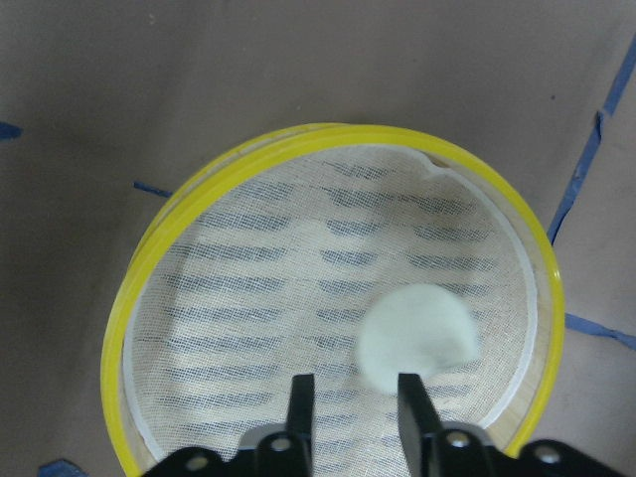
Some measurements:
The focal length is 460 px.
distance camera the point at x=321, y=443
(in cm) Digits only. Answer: 24.8
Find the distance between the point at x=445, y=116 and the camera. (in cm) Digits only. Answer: 25.9
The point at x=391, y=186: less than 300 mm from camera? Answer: yes
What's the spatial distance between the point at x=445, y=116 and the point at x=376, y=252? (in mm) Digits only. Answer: 89
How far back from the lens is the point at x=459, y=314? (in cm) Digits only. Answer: 25.5
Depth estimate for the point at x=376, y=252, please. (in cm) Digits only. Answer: 23.9
